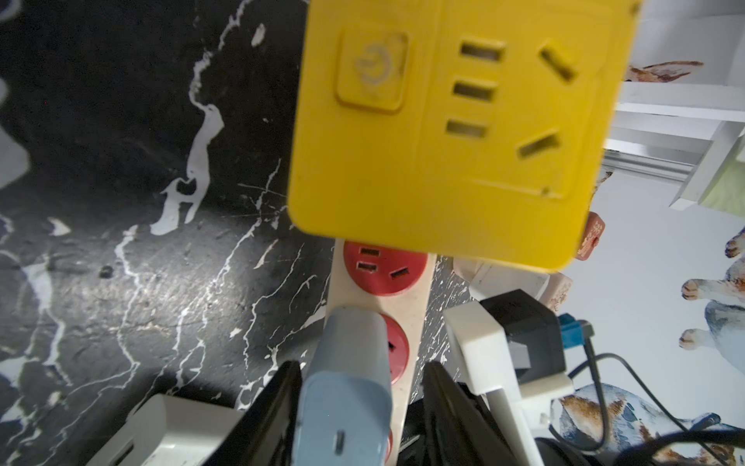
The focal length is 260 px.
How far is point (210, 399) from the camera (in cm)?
15.1
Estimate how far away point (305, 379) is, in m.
0.07
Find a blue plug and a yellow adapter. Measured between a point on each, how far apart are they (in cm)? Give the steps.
Blue plug: at (343, 403), depth ≈ 7.1 cm
Yellow adapter: at (442, 121), depth ≈ 5.2 cm
Gap across the image ≈ 6.8 cm
Depth gap = 7.1 − 5.2 = 1.9 cm
Straight-line distance = √(gap across the image² + depth gap²) = √(6.8² + 1.9²) = 7.1 cm
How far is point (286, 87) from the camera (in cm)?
11.6
